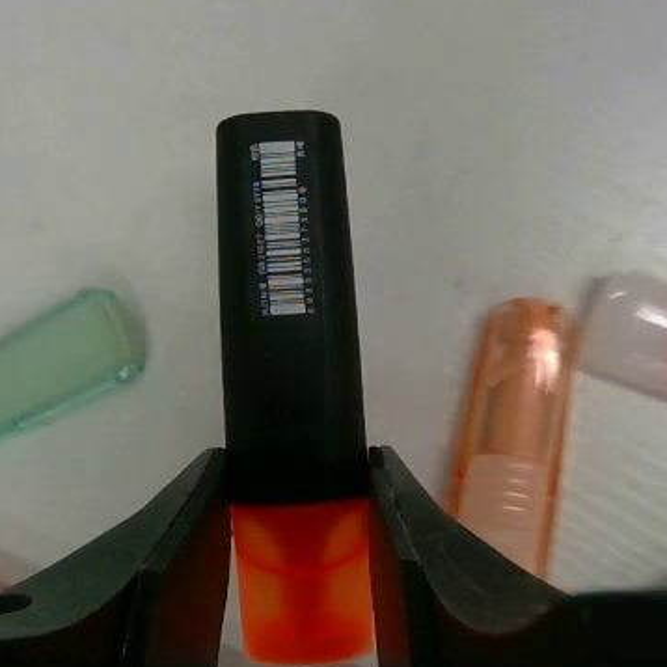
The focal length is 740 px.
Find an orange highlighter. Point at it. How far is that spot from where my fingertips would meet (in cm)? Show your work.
Where the fingertips would meet: at (302, 465), depth: about 14.9 cm
Orange highlighter: at (503, 500), depth: about 16.8 cm
Forward = object depth - fingertip depth = 16.8 - 14.9 = 1.9 cm
Right of the fingertips: about 4.5 cm
Down from the fingertips: about 1.0 cm
Distance = sqrt(forward^2 + right^2 + down^2) = sqrt(1.9^2 + 4.5^2 + 1.0^2) = 5.0 cm
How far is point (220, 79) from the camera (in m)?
0.198
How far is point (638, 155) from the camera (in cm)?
17.3
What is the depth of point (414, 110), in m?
0.186
